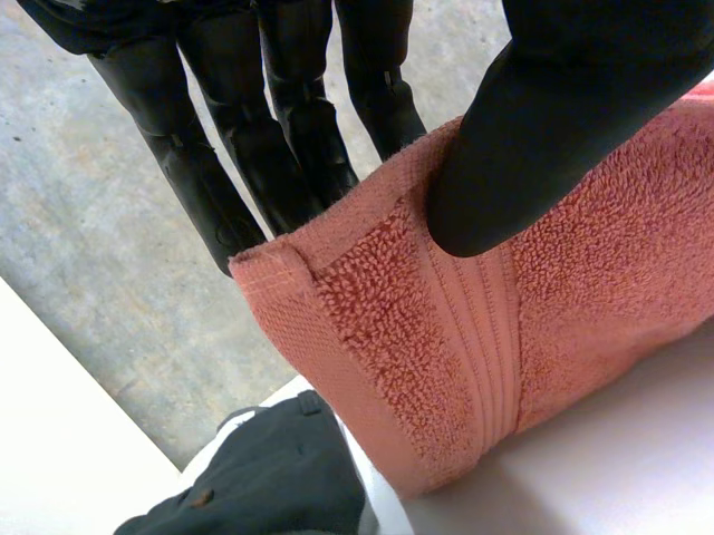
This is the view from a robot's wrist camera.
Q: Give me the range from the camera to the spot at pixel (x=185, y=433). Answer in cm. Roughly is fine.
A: 63 centimetres
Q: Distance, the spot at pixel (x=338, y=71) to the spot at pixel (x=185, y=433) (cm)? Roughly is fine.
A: 57 centimetres
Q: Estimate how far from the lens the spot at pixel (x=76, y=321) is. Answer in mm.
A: 582 millimetres
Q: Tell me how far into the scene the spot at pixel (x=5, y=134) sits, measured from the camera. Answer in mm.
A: 539 millimetres
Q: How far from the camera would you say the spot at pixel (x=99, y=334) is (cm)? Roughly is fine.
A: 59 centimetres
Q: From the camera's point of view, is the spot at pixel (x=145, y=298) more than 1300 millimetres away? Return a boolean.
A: False
